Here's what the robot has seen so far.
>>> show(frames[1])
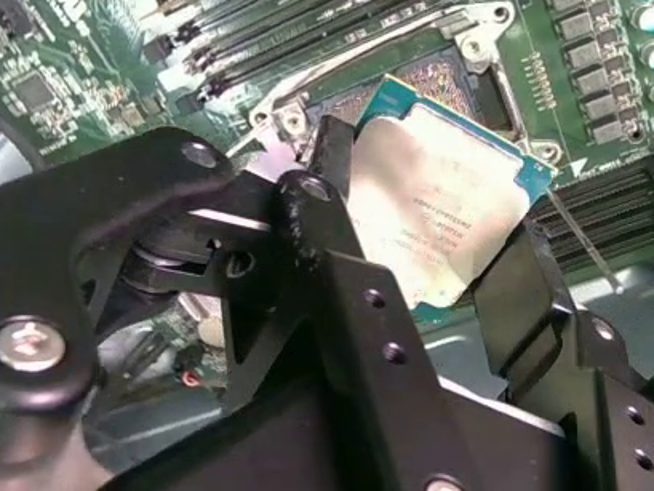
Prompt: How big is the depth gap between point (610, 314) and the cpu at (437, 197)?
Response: 108mm.

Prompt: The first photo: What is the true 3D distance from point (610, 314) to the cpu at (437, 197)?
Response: 146mm.

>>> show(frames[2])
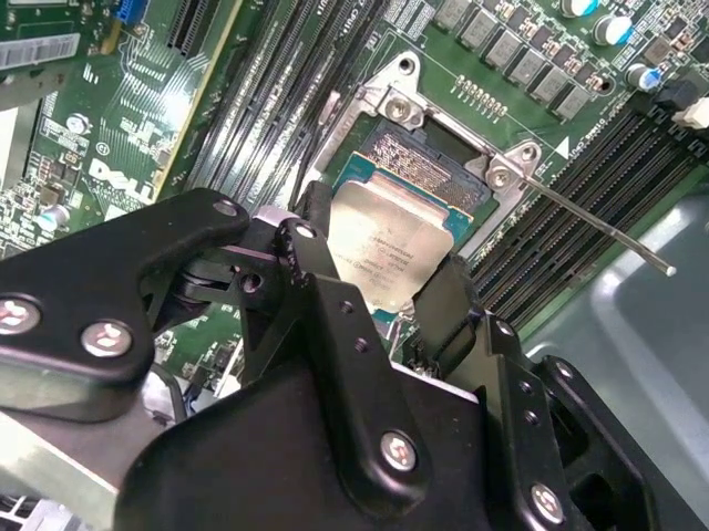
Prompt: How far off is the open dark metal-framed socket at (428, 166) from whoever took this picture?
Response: 166mm.

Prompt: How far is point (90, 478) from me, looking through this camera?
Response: 53mm.

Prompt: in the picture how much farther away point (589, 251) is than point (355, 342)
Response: 103mm.

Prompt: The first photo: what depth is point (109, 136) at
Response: 254mm.

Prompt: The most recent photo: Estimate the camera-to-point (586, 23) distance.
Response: 142mm.

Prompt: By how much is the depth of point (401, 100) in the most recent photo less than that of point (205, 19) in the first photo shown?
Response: 70mm.

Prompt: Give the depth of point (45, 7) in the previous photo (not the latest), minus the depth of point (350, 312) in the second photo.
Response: 143mm.

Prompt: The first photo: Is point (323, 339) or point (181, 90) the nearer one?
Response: Point (323, 339).

